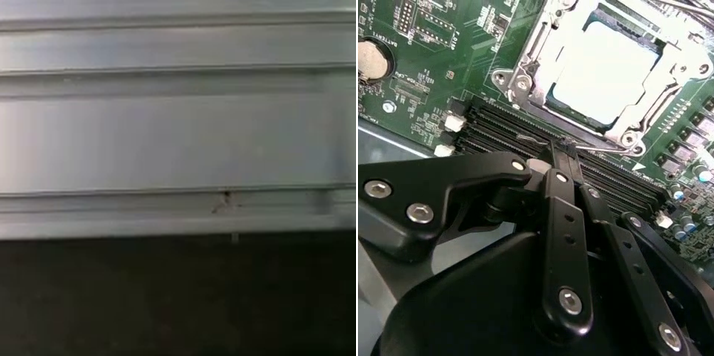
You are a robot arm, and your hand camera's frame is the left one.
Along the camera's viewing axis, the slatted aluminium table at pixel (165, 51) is 211 millimetres out.
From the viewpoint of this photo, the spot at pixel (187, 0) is 213 millimetres away.
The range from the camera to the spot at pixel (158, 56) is 211 millimetres.
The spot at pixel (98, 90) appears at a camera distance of 212 millimetres.
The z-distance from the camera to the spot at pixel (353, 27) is 209 millimetres.
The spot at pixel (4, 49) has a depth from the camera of 214 millimetres.
